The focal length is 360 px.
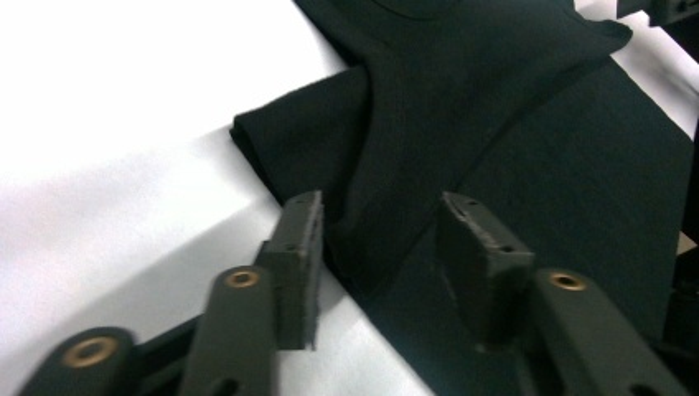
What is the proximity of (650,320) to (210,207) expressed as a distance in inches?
9.09

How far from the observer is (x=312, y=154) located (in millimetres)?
142

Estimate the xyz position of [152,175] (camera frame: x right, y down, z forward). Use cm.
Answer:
(-6.5, -0.7, 11.9)

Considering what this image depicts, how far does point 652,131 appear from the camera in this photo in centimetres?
30.5

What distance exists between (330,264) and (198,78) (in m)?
0.091

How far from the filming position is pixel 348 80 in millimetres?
164

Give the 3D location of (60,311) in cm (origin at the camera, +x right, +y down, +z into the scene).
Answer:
(-7.6, 3.0, 9.4)

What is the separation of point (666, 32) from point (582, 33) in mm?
292

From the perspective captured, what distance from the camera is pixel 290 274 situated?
70mm

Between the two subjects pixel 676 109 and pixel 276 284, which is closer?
pixel 276 284

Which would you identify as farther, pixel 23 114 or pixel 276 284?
pixel 23 114

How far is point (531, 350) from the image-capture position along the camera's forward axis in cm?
6.6

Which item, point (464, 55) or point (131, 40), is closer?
point (131, 40)

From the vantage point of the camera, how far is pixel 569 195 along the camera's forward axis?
0.213 m

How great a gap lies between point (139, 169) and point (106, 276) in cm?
3.6

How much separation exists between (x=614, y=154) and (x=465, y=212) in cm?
24.1

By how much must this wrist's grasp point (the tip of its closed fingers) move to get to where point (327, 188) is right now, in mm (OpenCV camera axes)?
(-19, -10, 25)

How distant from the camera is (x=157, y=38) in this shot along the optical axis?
0.469 feet

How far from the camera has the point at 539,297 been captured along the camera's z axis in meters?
0.064

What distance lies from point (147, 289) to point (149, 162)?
0.043 meters

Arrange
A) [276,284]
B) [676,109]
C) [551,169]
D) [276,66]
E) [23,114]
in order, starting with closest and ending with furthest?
[276,284] < [23,114] < [276,66] < [551,169] < [676,109]

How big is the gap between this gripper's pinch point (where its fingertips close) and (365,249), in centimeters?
2.7

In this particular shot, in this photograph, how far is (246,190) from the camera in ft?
0.427

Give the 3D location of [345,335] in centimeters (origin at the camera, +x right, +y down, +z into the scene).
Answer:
(-0.1, 4.7, 12.2)

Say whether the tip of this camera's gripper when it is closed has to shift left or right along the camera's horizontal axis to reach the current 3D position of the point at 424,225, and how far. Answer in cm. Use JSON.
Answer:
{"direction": "right", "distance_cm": 2.2}

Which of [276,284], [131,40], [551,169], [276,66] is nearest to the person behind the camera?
[276,284]

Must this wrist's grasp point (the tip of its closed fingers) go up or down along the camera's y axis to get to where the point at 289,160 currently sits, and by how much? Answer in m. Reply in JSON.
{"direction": "up", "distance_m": 0.020}
